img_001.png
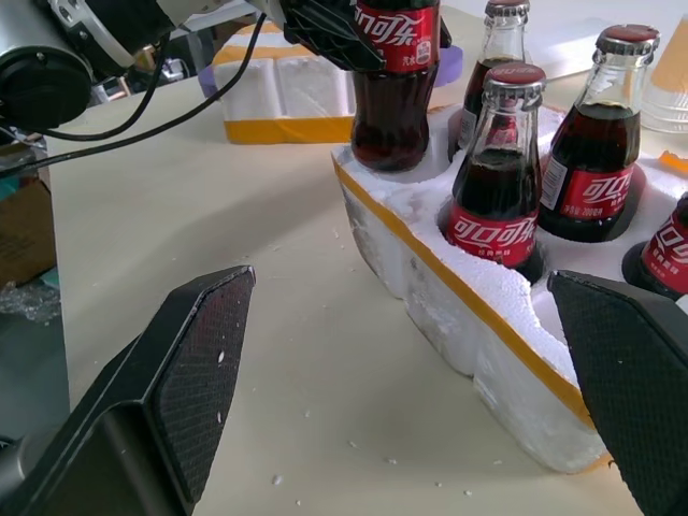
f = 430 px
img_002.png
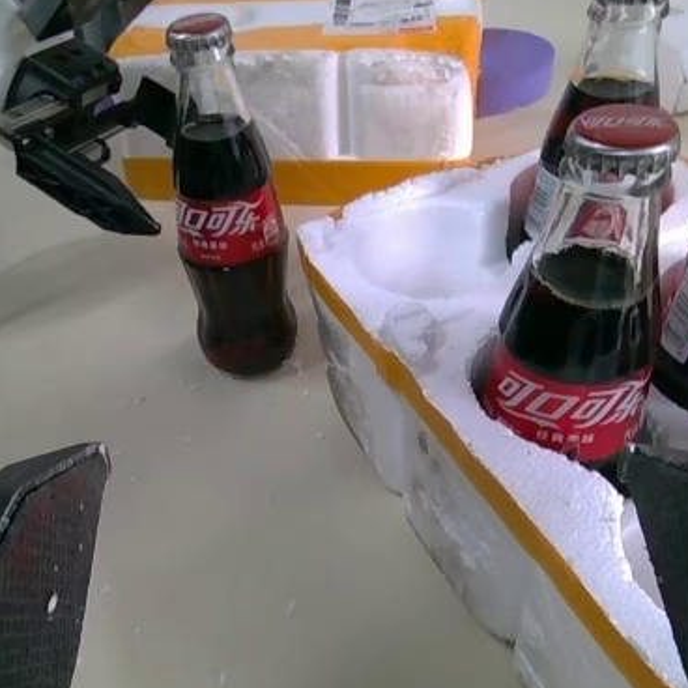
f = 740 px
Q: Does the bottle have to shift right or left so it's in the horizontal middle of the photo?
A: right
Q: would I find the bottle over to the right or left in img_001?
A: right
